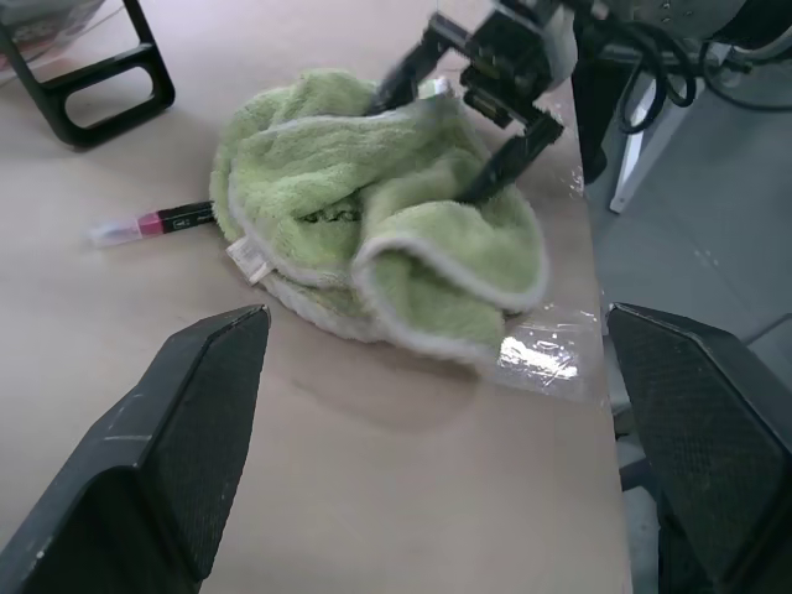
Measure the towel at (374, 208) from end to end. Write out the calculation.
Real span: about 17.9 cm
Edge pixels: (212, 174), (544, 245)
Apparent span = sqrt((544 - 212)^2 + (245 - 174)^2) = 340 px
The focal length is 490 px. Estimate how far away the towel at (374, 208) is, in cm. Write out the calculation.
Distance from the camera = focal length * real span / apparent span = 490 * 17.9 / 340 = 25.8 cm
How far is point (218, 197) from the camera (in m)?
0.253
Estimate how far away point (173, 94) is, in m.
0.315
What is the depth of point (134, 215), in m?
0.251
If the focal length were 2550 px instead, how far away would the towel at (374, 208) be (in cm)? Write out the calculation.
Distance from the camera = focal length * real span / apparent span = 2550 * 17.9 / 340 = 134.2 cm
